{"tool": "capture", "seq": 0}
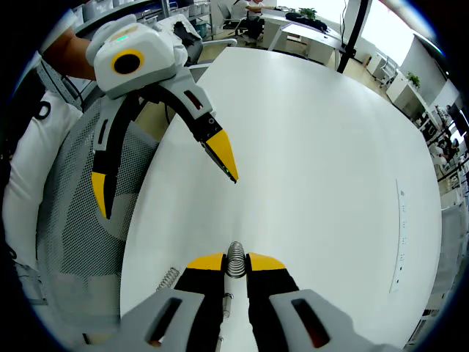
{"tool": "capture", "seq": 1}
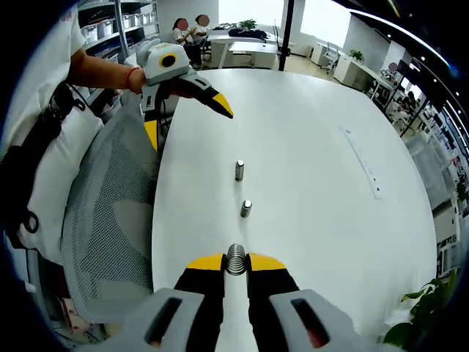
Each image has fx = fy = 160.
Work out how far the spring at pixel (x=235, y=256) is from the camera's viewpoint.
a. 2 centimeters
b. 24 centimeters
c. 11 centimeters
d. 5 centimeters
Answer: c. 11 centimeters
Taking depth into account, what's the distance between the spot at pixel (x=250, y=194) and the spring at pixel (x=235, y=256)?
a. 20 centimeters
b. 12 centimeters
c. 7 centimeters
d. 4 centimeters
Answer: a. 20 centimeters
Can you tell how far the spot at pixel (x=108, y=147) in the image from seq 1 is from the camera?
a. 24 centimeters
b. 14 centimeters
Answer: a. 24 centimeters
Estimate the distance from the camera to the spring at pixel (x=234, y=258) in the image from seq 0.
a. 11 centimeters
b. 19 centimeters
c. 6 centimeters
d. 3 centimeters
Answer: a. 11 centimeters
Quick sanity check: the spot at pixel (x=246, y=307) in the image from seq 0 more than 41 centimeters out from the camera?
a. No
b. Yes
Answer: a. No
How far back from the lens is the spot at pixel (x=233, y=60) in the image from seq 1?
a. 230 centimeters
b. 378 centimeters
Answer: a. 230 centimeters
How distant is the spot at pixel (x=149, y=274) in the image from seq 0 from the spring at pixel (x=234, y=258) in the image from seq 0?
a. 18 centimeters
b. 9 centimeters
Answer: a. 18 centimeters
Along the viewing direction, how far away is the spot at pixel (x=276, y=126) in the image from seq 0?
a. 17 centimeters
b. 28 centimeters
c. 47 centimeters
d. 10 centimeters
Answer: b. 28 centimeters
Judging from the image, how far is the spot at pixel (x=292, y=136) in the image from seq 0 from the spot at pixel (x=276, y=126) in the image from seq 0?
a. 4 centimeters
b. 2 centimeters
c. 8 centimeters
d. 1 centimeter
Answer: a. 4 centimeters
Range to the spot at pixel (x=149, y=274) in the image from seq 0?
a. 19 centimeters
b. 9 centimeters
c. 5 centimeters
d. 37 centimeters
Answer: a. 19 centimeters
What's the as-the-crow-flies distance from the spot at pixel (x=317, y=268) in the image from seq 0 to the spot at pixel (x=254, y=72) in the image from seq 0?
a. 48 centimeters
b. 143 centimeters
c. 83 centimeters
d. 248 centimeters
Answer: a. 48 centimeters
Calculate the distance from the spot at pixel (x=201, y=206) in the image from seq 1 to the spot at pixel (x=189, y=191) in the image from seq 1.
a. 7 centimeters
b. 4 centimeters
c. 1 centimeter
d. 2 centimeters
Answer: b. 4 centimeters
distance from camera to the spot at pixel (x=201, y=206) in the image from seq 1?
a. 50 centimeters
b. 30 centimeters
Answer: b. 30 centimeters
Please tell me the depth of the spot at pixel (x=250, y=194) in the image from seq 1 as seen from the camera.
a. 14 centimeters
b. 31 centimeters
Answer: b. 31 centimeters
